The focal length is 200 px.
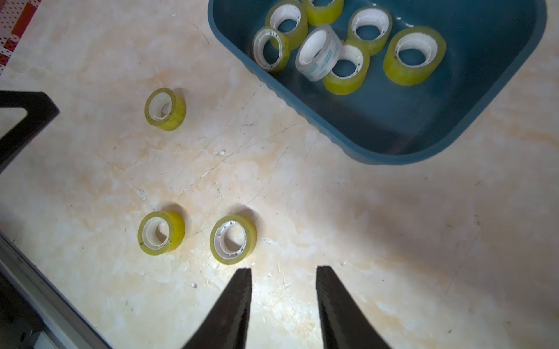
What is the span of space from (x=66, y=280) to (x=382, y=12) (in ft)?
1.593

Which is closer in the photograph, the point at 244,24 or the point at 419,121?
the point at 419,121

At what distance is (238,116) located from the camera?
244 mm

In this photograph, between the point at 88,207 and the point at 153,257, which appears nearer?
the point at 153,257

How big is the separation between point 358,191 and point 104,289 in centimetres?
32.4

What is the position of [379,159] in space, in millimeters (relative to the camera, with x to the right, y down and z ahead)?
(71, -9, 138)

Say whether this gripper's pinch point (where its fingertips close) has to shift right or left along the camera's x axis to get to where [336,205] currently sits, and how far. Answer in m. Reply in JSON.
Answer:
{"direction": "right", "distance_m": 0.059}

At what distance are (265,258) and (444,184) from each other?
0.188 metres

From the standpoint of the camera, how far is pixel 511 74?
129 mm

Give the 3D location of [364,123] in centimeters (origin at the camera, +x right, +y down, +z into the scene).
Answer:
(9.0, -4.9, 20.8)

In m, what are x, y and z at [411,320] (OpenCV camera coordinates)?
(0.117, 0.122, 0.173)

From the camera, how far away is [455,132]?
0.430 feet

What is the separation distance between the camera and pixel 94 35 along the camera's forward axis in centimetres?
32.7

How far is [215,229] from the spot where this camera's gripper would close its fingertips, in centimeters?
13.2

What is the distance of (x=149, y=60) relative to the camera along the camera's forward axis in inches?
11.46

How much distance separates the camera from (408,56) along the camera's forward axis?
208mm

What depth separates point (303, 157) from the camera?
0.218 metres

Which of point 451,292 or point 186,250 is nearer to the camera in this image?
point 451,292

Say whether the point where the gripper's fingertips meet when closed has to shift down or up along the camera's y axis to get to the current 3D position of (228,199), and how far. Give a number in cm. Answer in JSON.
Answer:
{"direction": "up", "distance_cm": 2.2}

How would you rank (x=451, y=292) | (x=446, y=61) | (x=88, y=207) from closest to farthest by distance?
(x=451, y=292) → (x=446, y=61) → (x=88, y=207)

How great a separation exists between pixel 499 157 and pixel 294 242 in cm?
20.4

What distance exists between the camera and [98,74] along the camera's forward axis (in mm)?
310

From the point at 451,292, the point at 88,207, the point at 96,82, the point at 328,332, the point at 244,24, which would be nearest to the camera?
the point at 328,332

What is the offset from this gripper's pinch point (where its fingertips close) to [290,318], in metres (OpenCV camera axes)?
(0.010, 0.083, 0.098)

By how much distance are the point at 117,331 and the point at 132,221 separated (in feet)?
0.387

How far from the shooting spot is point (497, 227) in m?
0.171

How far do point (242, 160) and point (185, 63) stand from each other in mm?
163
